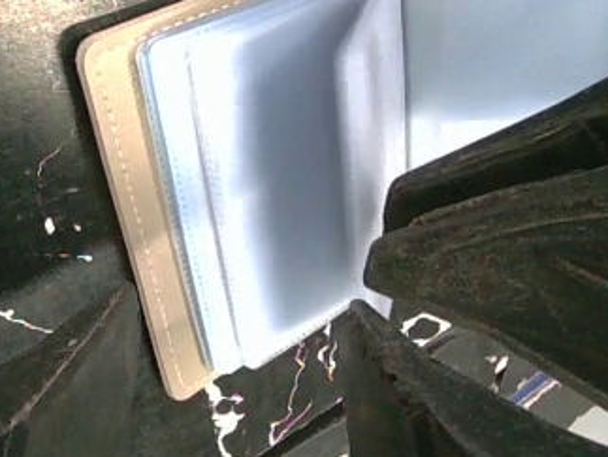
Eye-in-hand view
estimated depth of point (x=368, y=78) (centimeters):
18
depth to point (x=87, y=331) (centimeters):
11
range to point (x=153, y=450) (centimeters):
21
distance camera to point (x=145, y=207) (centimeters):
17
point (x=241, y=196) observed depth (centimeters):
17
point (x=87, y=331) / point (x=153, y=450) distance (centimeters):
11
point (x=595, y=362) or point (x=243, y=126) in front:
point (x=595, y=362)
